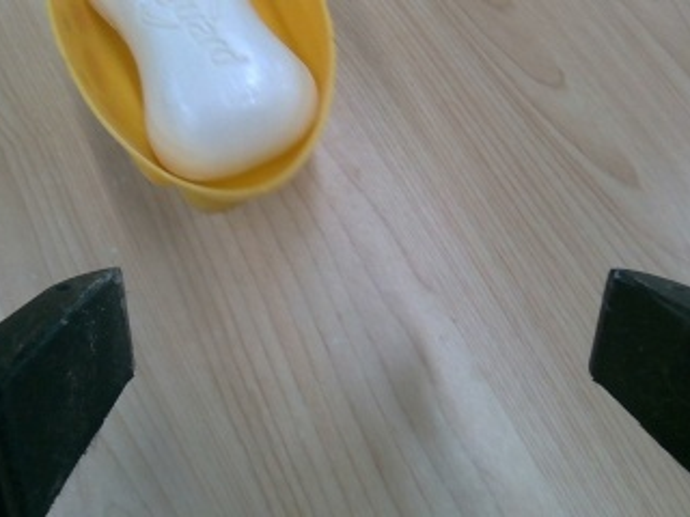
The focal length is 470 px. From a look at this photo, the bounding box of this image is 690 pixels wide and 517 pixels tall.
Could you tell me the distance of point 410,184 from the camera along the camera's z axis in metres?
0.182

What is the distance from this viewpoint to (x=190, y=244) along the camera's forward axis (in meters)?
0.170

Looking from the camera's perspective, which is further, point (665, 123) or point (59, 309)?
point (665, 123)

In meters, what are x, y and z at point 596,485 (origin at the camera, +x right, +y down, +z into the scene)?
(0.083, 0.076, 0.159)

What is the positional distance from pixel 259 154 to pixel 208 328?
67 mm

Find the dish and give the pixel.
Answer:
(311, 65)

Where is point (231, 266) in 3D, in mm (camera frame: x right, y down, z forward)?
(-41, 3, 169)

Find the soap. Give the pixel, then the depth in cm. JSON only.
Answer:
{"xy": [212, 74], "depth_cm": 12.5}

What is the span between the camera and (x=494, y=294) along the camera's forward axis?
173 millimetres

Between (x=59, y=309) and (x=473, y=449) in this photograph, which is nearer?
(x=59, y=309)

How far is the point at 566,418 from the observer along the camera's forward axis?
0.538ft

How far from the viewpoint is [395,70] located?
7.63 inches

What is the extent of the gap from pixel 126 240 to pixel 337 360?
0.089 metres

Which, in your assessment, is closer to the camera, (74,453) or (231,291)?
(74,453)

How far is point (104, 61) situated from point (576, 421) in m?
0.195

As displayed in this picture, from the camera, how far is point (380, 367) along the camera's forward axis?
16.4 centimetres

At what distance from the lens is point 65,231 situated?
0.168 m

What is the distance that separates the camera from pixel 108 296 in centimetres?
8.0

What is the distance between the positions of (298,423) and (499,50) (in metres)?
0.170
